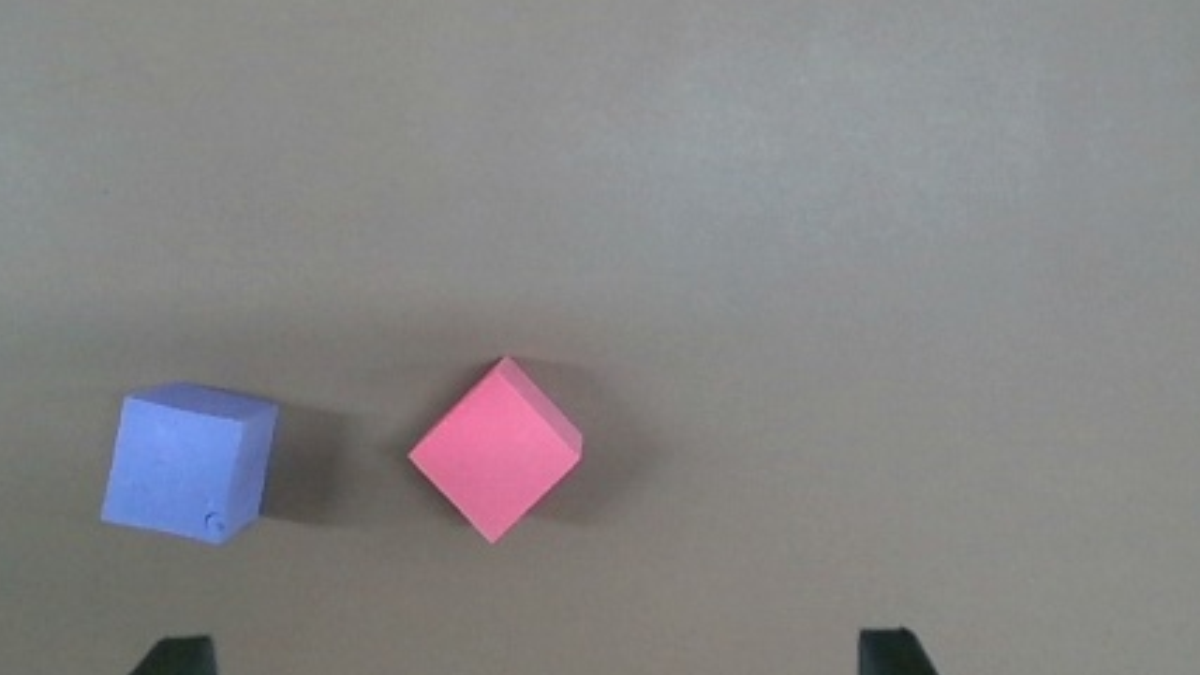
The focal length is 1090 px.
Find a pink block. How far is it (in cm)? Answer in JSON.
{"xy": [498, 454], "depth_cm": 52.0}
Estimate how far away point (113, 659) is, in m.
0.58
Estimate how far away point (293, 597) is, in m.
0.58
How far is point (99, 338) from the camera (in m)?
0.58
